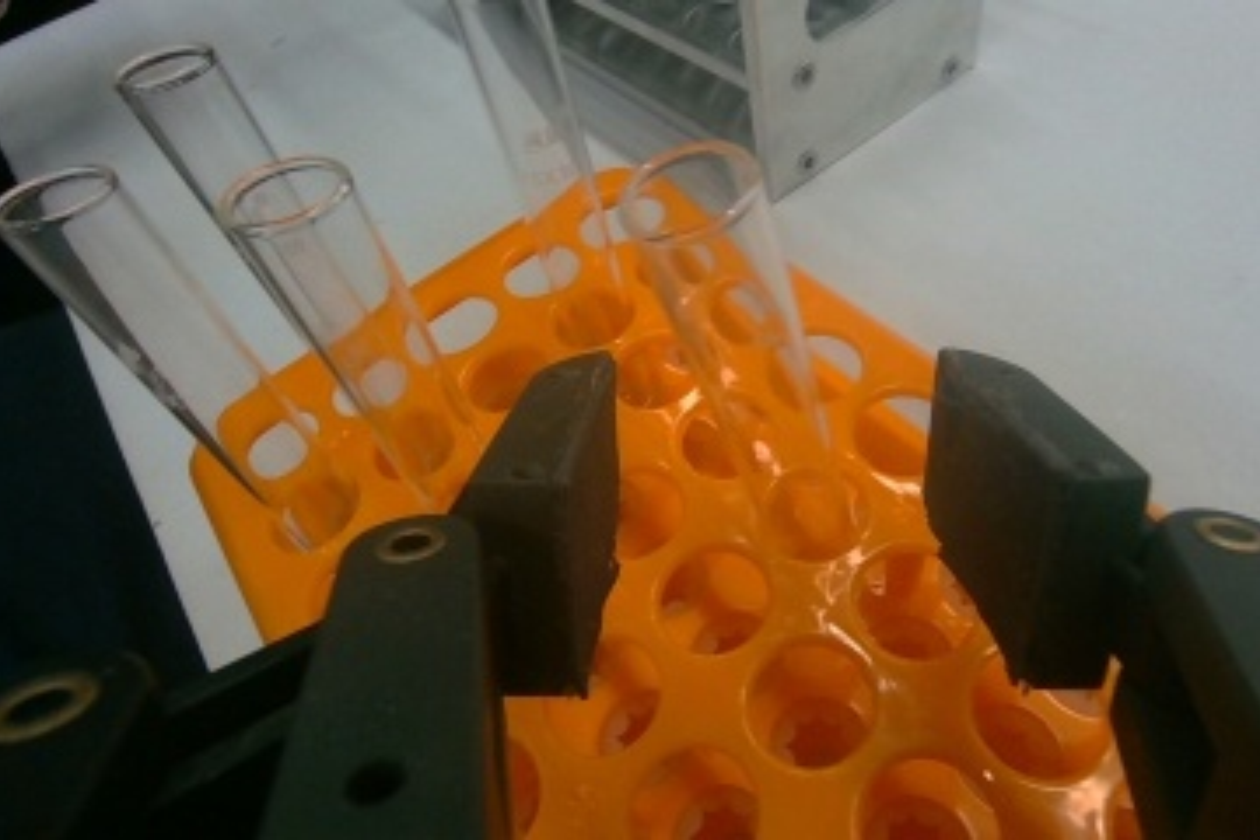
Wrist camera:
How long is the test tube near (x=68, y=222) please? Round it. about 3 inches
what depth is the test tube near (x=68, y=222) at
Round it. about 4 inches
